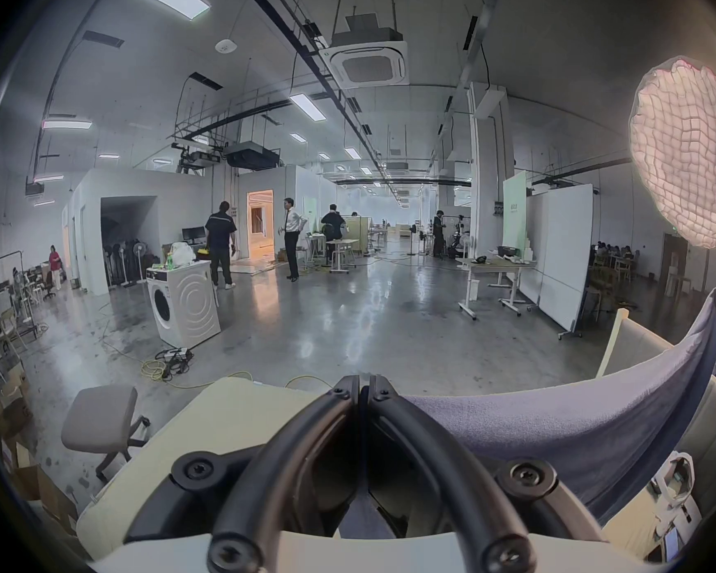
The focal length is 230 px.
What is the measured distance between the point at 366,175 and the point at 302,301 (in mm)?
5084

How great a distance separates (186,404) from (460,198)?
760.7cm

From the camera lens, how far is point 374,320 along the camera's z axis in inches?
114.02

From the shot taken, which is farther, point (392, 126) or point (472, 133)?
point (392, 126)

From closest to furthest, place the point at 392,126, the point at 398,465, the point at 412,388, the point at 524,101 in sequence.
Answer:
the point at 398,465 → the point at 412,388 → the point at 524,101 → the point at 392,126

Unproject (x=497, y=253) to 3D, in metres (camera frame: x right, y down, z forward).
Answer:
(2.257, -0.516, 3.308)

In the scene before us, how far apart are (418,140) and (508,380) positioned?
290.69 inches

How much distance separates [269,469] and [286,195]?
7.331 meters

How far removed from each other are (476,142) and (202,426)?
22.237 feet

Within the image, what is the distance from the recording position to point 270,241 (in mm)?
7104

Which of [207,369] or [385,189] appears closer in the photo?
[207,369]

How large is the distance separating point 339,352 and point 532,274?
324.8 centimetres

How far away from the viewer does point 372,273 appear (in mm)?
5387

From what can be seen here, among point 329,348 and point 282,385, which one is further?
point 329,348

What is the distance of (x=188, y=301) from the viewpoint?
77.08 inches

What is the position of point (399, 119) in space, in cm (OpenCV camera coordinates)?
(118.6, -493.7, 568.0)

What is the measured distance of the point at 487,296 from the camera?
3.639 meters

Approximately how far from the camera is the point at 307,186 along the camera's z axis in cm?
681.0

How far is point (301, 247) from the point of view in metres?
6.098

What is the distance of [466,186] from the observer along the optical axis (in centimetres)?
613.4

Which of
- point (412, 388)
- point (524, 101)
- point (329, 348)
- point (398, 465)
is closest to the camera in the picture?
point (398, 465)

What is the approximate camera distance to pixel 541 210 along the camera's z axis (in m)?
2.684

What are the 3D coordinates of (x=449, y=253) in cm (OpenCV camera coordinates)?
(269.4, -95.4, 647.4)
